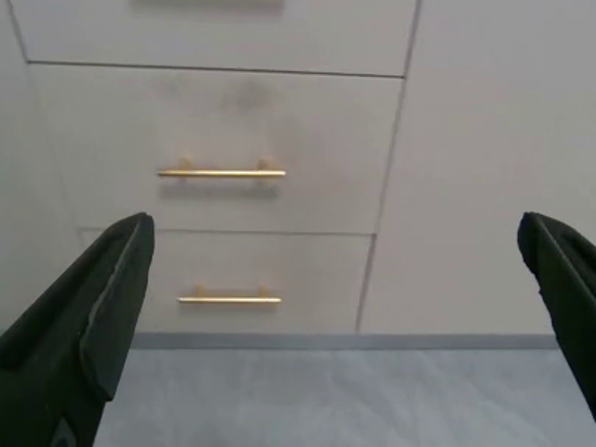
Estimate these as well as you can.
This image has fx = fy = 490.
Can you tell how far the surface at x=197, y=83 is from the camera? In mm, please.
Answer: roughly 515 millimeters
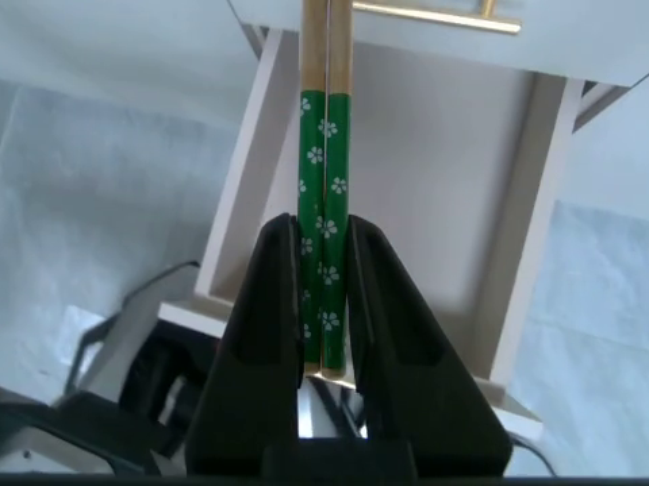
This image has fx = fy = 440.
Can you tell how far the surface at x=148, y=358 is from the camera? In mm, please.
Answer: roughly 818 millimeters
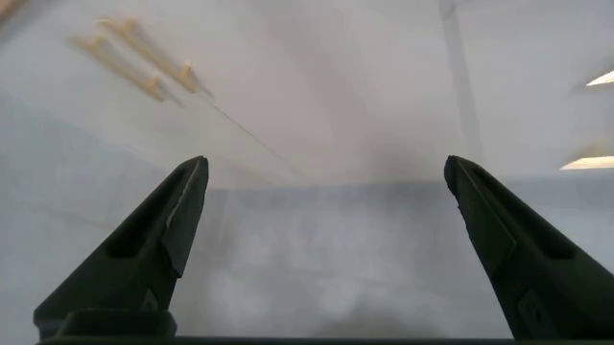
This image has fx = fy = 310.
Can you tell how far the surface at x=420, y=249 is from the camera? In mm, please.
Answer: roughly 769 millimeters
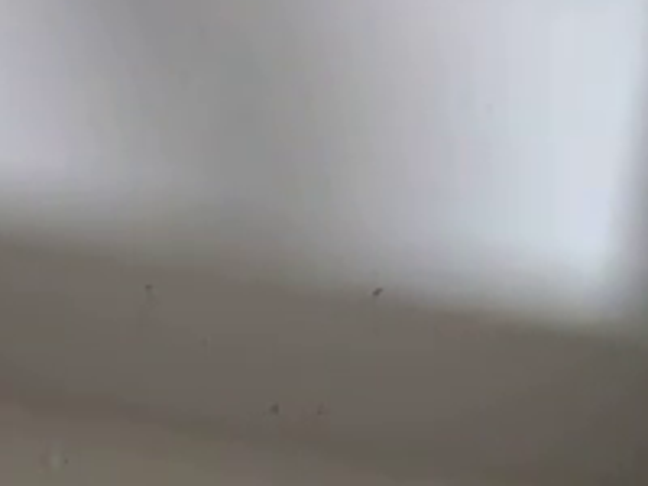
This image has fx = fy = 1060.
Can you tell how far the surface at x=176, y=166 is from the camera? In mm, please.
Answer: roughly 376 millimeters
